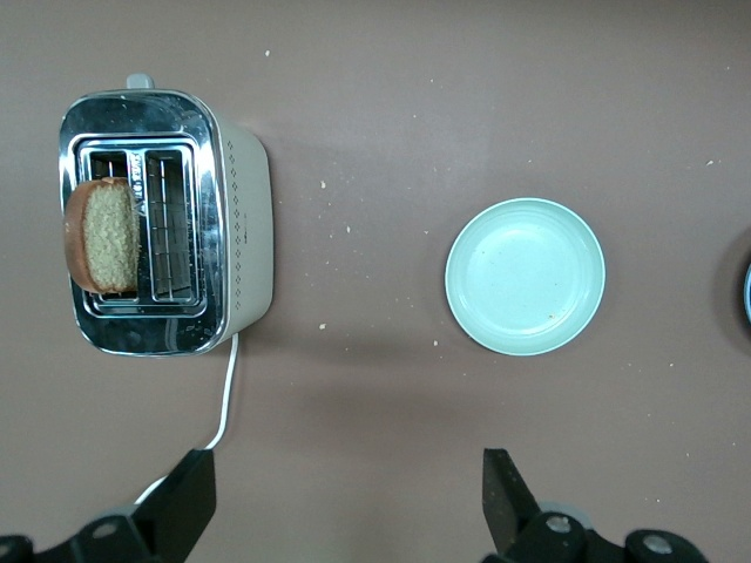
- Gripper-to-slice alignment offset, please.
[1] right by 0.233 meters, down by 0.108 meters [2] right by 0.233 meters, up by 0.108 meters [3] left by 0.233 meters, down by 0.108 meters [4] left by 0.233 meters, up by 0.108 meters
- 4
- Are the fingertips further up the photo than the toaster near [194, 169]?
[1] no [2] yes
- 1
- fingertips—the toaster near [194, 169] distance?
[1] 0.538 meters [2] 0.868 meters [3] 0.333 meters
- 3
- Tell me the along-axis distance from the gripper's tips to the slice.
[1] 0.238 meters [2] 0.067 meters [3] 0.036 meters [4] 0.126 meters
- 1
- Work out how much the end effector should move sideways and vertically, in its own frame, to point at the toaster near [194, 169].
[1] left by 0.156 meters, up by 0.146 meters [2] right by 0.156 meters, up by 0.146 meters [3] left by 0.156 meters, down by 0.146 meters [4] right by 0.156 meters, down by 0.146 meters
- 1
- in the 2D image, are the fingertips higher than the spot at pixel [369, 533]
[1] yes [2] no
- 1
